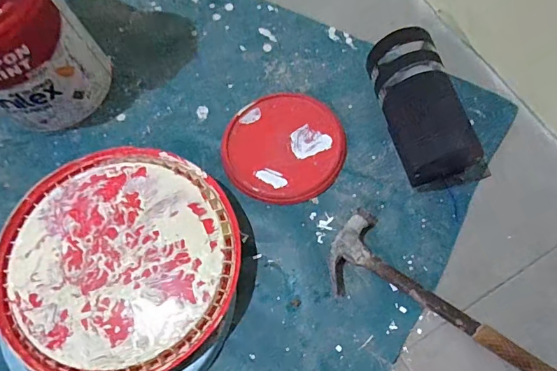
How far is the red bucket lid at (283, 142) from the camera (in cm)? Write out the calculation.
Edge pixels: (220, 148), (347, 148)
Real size ≈ 18.8 cm
Size in the image = 347 − 220 = 127 px
Focal length ≈ 420 px
Distance = focal length × real size ÷ size in the image = 420 × 18.8 ÷ 127 = 62.2 cm
